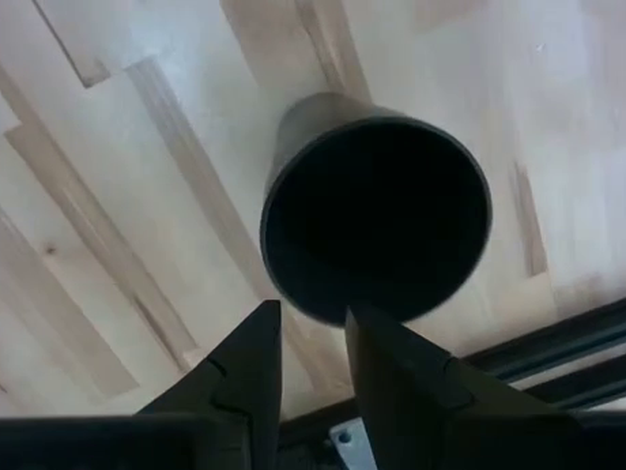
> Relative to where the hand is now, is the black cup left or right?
Right
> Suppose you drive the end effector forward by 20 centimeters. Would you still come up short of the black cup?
No
